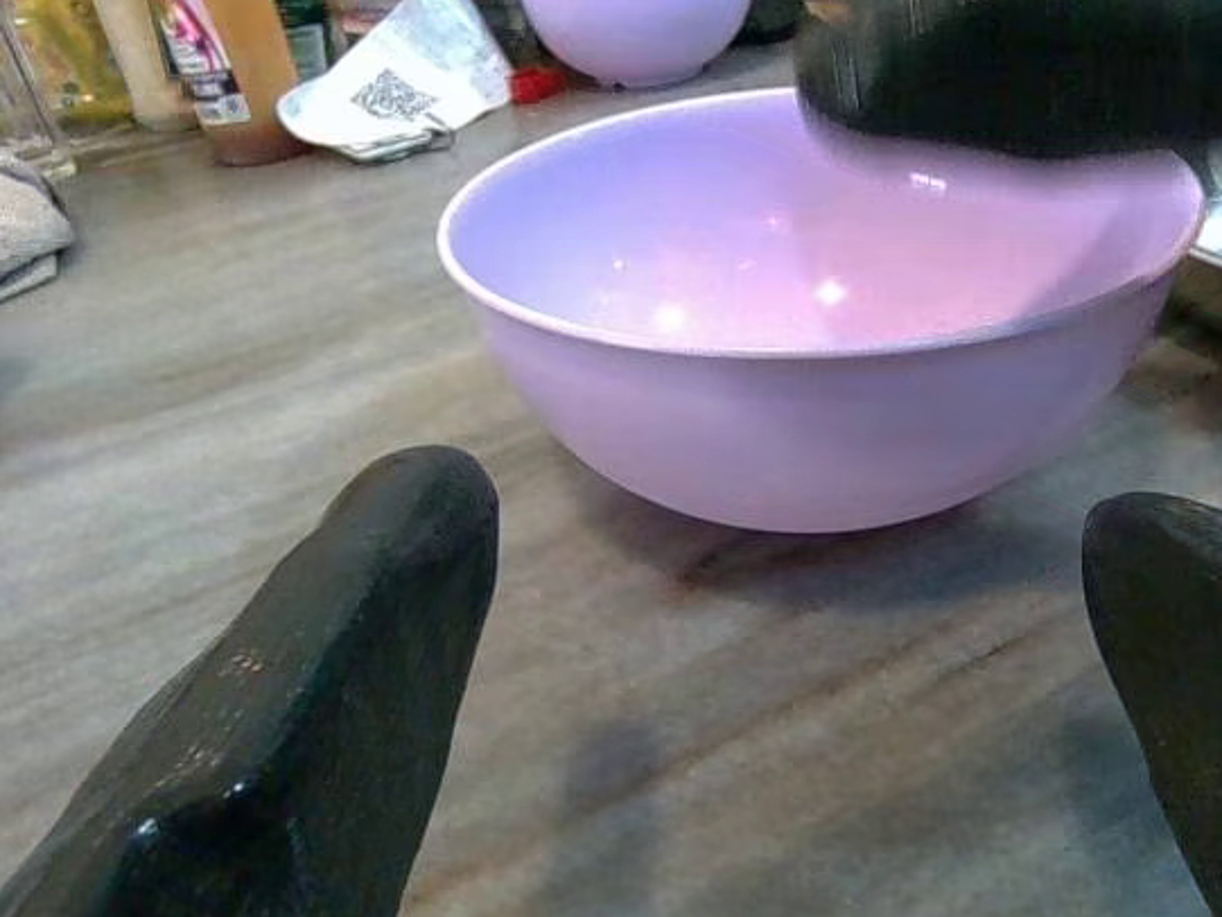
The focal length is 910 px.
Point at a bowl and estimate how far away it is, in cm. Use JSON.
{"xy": [633, 14], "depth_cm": 48.0}
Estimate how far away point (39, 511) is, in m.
0.222
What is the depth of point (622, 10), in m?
0.478
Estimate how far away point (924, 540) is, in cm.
18.7
